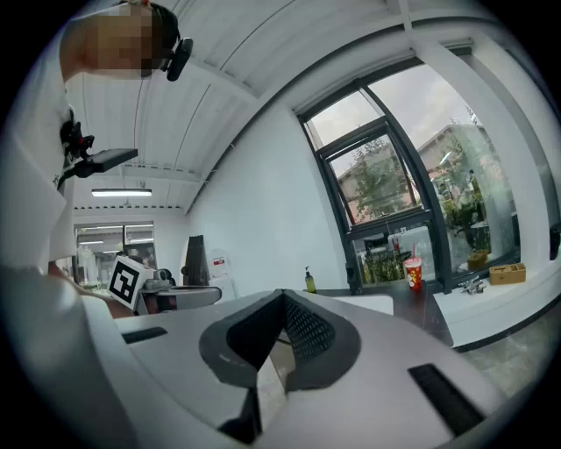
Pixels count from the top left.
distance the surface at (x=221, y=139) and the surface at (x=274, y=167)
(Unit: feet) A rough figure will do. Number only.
4
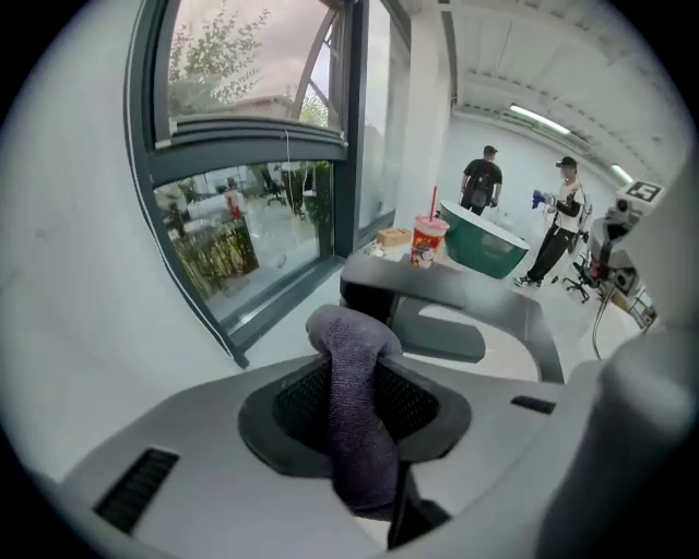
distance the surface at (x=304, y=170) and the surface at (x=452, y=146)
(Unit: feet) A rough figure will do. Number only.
13
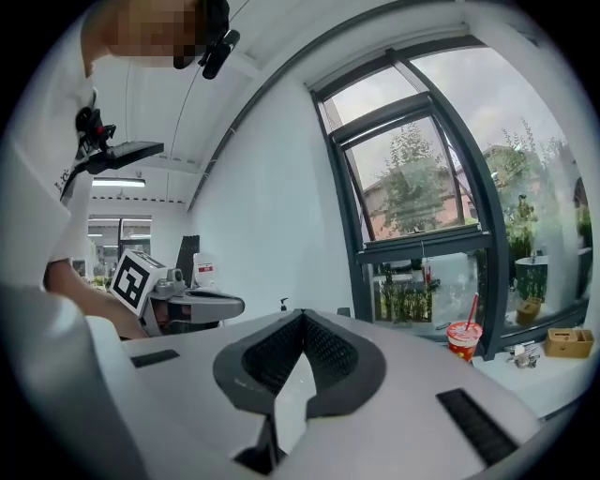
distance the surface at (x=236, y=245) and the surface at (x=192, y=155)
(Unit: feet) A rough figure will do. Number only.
6
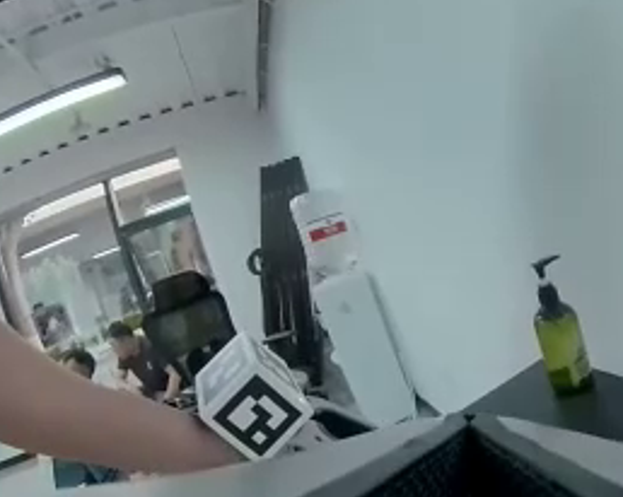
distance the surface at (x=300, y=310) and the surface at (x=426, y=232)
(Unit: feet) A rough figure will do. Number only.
5
